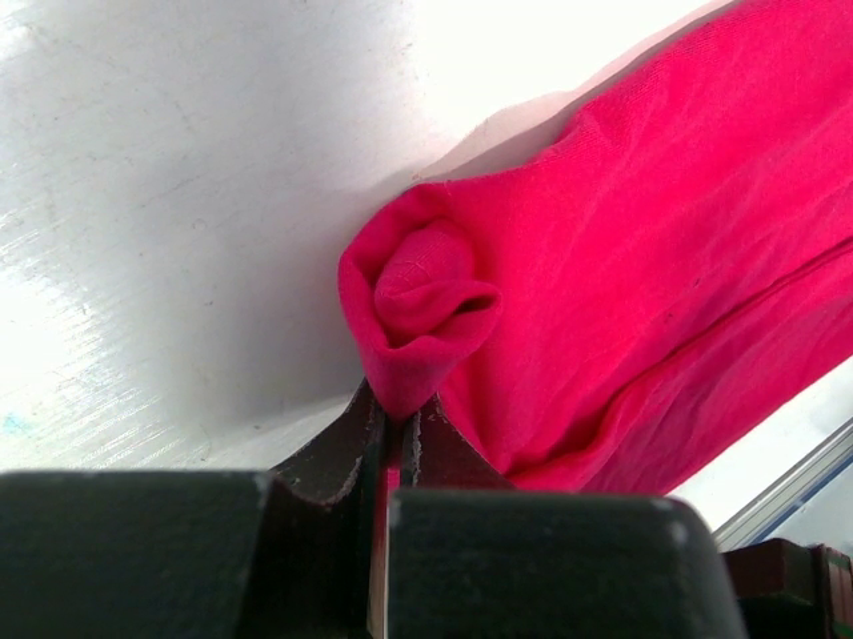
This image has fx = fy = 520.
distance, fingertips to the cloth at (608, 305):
0.078 m
